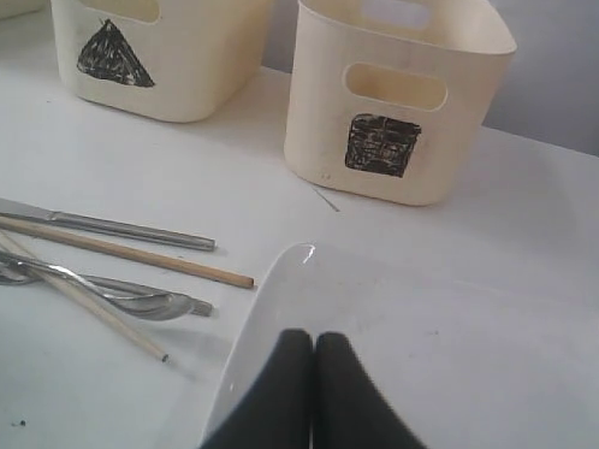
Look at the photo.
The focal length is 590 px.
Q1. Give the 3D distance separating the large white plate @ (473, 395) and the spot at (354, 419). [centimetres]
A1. approx. 29.8 centimetres

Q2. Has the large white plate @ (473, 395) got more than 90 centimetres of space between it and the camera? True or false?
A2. false

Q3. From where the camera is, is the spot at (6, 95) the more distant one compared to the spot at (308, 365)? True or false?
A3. true

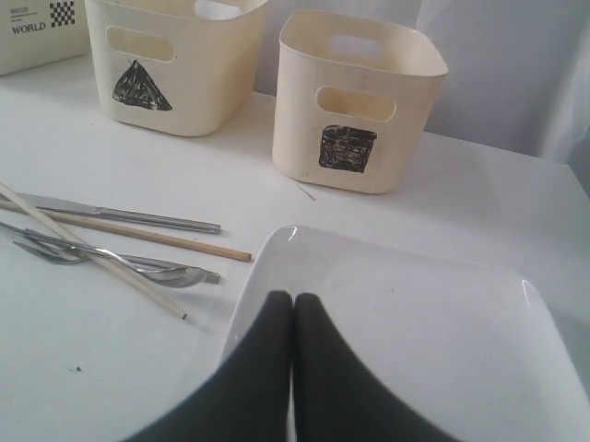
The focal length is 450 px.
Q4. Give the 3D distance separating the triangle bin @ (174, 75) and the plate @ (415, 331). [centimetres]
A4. approx. 37.1 centimetres

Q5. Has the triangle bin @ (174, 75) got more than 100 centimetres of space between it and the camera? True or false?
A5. false

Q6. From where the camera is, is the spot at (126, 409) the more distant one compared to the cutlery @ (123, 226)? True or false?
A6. false

